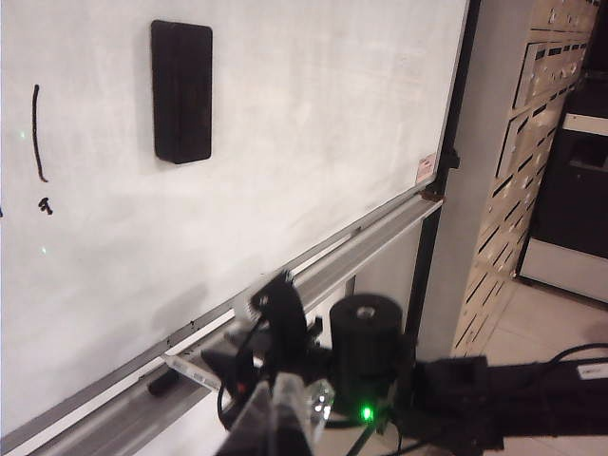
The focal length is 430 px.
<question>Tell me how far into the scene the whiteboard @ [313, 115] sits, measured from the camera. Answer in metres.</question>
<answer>0.613 m, roughly.</answer>
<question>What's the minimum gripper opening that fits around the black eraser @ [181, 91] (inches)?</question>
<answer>About 2.1 in across.</answer>
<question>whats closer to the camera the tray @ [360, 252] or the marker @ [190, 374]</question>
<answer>the marker</answer>
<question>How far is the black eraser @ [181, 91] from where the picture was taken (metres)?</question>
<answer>Looks like 0.393 m.</answer>
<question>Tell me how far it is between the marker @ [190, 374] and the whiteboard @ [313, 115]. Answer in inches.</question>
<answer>About 14.8 in, straight-line.</answer>
